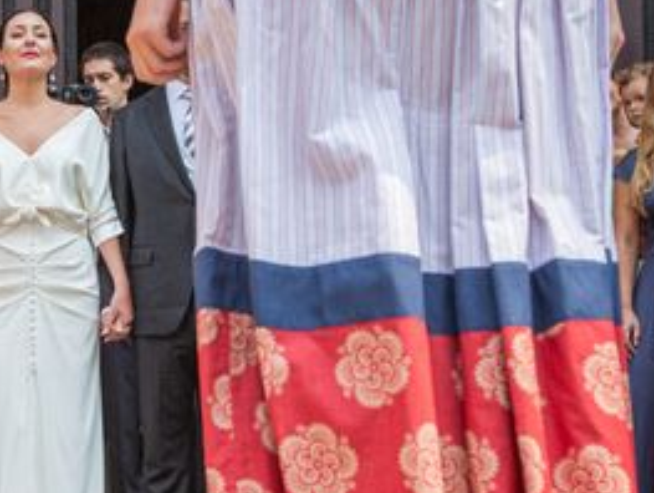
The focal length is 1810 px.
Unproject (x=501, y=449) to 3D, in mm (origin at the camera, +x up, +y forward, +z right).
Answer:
(-240, 2156, 206)

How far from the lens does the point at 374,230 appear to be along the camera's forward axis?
7.04 ft

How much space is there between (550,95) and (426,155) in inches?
6.8

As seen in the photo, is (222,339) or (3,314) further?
(3,314)

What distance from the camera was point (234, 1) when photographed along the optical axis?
2.27m

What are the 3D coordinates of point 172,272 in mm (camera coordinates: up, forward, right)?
(-87, 6060, -516)

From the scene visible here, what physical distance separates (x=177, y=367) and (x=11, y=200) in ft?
2.62

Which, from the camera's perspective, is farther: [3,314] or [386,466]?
[3,314]

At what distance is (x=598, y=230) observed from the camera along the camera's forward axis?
7.48ft

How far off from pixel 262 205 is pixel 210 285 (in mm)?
161

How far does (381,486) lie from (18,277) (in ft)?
13.8

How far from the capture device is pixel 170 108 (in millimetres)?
6135

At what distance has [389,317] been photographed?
213 centimetres

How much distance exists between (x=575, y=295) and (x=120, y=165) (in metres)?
4.16

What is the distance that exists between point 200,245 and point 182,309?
12.2 ft

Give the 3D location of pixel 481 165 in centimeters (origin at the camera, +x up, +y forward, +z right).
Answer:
(10, 220, 18)

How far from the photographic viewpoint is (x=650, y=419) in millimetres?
6609

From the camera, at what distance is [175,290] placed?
6.05 m

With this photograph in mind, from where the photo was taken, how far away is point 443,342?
2179 mm

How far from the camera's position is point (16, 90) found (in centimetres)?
625
